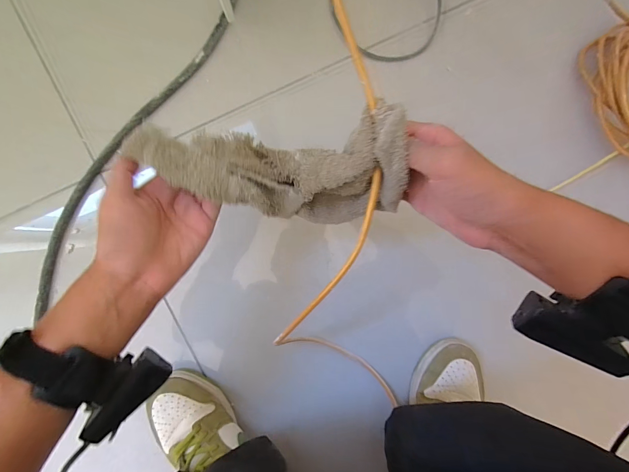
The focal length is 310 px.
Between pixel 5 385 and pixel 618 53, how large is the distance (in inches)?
28.16

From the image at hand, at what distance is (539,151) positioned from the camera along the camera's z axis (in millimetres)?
471

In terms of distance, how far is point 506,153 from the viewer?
0.469 m

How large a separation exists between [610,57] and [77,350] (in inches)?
26.41

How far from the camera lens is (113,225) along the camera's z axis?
0.227m

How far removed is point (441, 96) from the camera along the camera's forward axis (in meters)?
0.453

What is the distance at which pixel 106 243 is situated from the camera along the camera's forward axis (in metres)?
0.226

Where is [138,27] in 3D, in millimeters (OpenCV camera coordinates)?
(-294, -347, 517)

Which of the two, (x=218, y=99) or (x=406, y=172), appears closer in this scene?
(x=406, y=172)

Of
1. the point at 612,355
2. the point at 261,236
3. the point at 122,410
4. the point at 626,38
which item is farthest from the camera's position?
the point at 261,236

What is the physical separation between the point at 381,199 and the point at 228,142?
0.449 feet

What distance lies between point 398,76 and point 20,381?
1.689 ft

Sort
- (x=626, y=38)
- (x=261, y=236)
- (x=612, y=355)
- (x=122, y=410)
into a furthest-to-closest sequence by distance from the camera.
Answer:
1. (x=261, y=236)
2. (x=626, y=38)
3. (x=122, y=410)
4. (x=612, y=355)

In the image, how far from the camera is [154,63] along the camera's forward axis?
53.1 centimetres

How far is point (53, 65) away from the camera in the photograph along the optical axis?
1.390 ft

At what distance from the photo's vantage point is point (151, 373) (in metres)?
0.255

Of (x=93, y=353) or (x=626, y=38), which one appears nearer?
(x=93, y=353)

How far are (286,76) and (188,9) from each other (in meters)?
0.264

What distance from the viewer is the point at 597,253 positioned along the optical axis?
0.188 metres

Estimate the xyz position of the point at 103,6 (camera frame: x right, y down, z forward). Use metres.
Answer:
(-0.333, -0.362, 0.490)

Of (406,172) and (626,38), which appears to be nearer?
(406,172)

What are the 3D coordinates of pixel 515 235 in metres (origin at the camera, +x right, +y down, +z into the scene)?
(0.135, 0.000, 0.209)

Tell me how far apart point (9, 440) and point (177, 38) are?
0.599m
